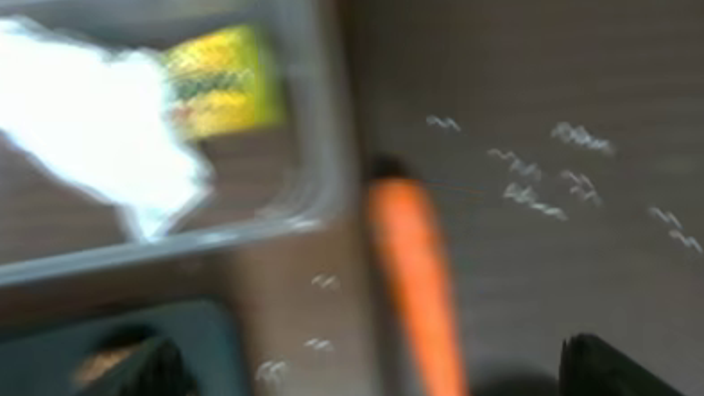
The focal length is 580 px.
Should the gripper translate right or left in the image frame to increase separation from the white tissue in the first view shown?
right

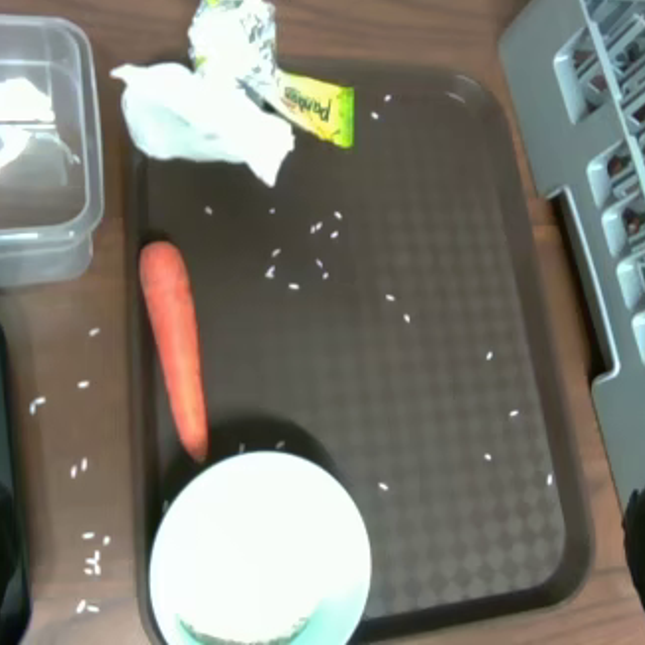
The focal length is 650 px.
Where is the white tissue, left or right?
left

